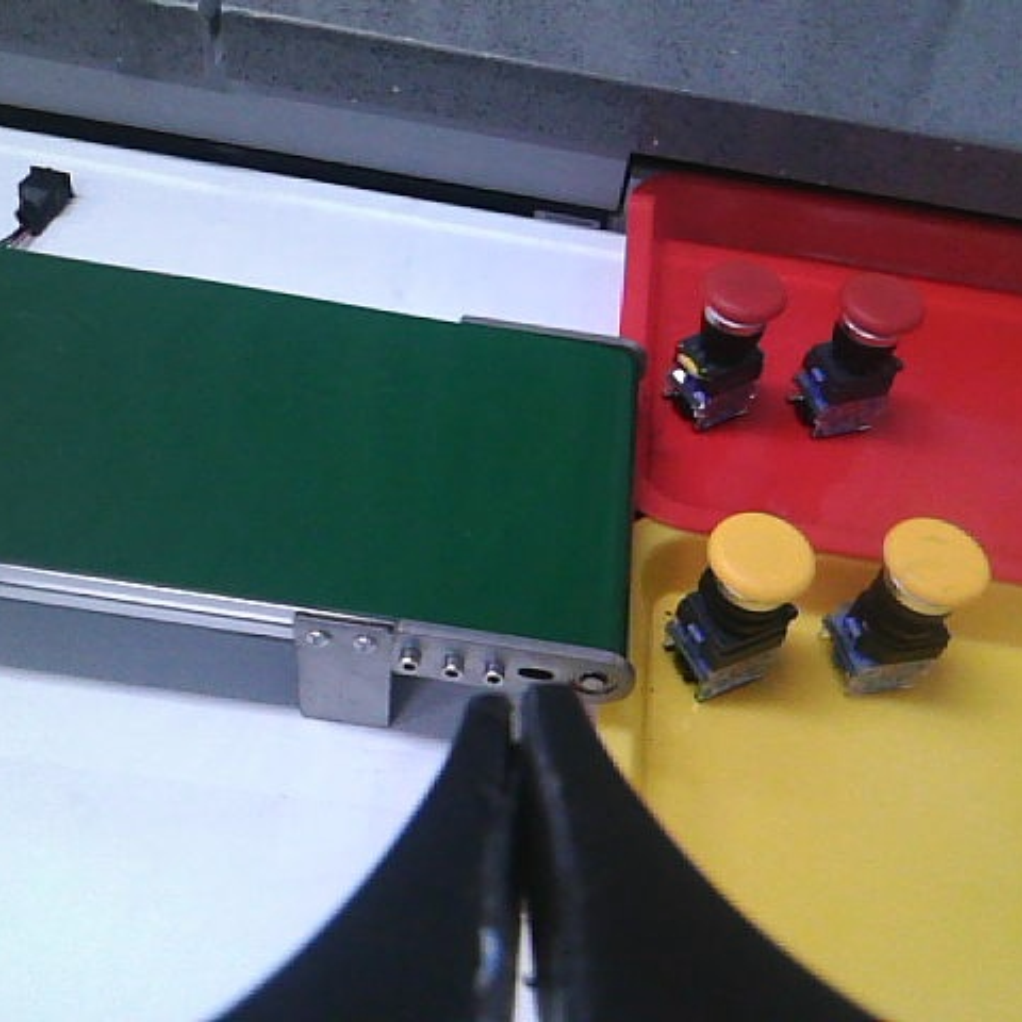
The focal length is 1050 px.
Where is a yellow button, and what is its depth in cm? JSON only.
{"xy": [761, 554], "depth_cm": 36.3}
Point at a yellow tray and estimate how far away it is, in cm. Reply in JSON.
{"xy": [974, 842], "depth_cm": 38.3}
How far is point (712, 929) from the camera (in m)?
0.070
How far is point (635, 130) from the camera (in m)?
0.544
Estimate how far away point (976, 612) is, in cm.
43.3
